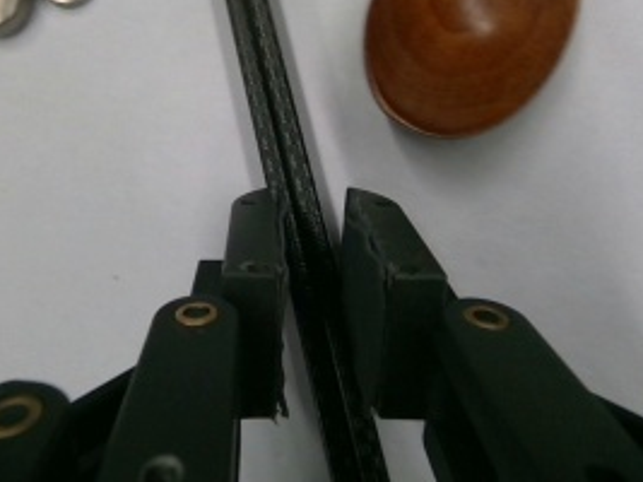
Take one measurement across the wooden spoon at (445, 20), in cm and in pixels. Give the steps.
Real size ~ 4.4 cm
Edges: (367, 20), (574, 20)
Apparent size = 574 - 367 = 207 px
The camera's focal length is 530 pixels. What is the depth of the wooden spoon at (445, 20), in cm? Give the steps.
Distance from the camera = focal length * real size / apparent size = 530 * 4.4 / 207 = 11.3 cm
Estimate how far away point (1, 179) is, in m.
0.12
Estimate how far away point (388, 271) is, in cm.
6.8
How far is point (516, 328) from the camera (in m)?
0.06
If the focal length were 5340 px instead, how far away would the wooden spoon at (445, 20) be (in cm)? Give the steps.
Distance from the camera = focal length * real size / apparent size = 5340 * 4.4 / 207 = 113.5 cm
